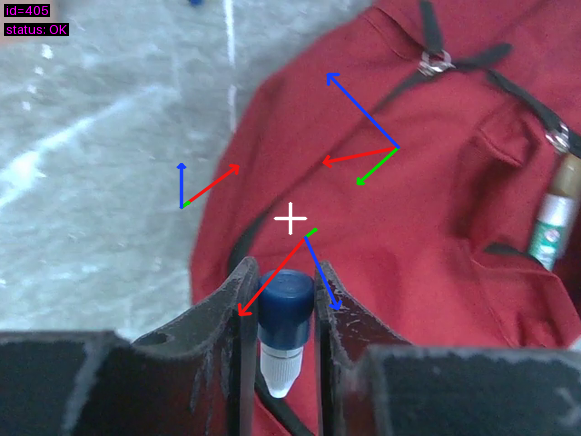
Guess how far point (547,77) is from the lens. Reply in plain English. Maybe 207 millimeters.
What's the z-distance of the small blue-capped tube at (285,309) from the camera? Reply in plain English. Somewhere near 125 millimeters.
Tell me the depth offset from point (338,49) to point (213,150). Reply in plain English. Point (213,150) is farther by 37 millimeters.
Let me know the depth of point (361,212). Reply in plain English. The camera is 201 millimeters from point (361,212).
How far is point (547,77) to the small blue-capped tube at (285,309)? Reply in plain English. roughly 195 millimeters
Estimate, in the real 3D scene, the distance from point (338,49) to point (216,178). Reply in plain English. Roughly 98 millimeters in a straight line.
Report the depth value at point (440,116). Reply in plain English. Somewhere near 197 millimeters.
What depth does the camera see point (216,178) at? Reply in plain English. Looks like 227 millimeters.
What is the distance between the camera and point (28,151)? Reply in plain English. It's 205 millimeters away.
